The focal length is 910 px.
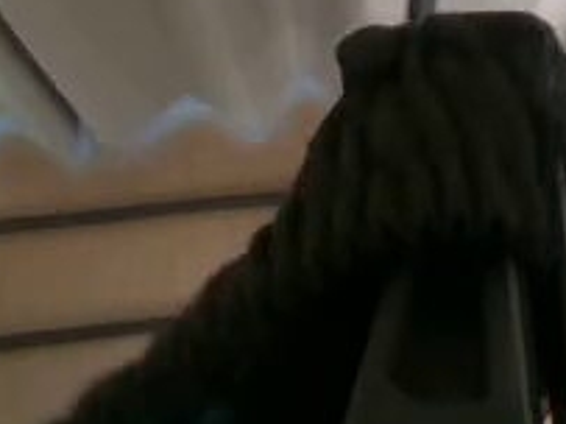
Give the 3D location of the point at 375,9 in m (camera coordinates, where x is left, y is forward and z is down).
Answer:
(-0.107, 1.028, -0.231)

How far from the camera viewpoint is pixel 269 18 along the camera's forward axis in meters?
1.135

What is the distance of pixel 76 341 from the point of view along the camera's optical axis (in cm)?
131.9

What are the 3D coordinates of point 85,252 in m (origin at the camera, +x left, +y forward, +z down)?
(0.269, 1.359, 0.055)

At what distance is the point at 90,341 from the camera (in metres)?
1.319

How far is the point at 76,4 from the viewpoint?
3.341 ft

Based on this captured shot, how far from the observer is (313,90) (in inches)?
54.04

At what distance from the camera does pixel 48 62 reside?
1.085 meters

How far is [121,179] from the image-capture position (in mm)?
1388

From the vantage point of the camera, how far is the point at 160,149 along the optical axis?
1397 mm

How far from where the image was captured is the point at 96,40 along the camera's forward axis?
110.2 cm
